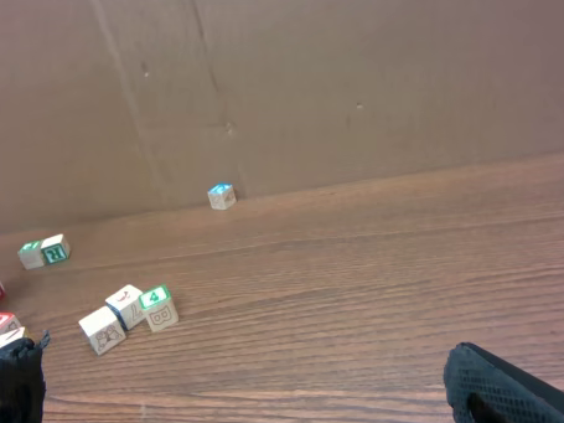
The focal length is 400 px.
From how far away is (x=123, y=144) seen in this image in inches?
25.17

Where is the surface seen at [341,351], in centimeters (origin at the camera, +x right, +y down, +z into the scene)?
(4.8, 11.4, 32.9)

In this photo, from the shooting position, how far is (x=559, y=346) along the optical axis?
11.62 inches

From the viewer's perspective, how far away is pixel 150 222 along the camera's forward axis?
2.109 feet

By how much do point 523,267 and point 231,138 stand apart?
412mm

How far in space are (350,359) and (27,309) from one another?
40.4cm

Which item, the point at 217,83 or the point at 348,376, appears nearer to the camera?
the point at 348,376

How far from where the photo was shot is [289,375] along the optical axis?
0.317 m

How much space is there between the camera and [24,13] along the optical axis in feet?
1.842

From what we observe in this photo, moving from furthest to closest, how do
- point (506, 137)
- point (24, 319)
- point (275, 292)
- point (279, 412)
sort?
point (506, 137)
point (24, 319)
point (275, 292)
point (279, 412)

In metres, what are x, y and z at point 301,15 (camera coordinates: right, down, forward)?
(0.025, -0.254, 0.524)

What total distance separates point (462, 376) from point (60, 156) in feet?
2.383

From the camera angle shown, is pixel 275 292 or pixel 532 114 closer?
pixel 275 292

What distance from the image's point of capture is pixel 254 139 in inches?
23.97

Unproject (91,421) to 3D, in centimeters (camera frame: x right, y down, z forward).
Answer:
(-15.4, 16.9, 31.1)

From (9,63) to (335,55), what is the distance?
503 mm

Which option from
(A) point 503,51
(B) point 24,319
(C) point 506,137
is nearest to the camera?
(B) point 24,319

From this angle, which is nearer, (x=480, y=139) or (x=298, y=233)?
(x=298, y=233)

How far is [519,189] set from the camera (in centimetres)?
50.1

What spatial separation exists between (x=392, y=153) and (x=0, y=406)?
1.891ft

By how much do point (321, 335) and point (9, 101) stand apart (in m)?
0.631

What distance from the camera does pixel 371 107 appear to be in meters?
0.568

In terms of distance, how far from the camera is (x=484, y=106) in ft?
1.808
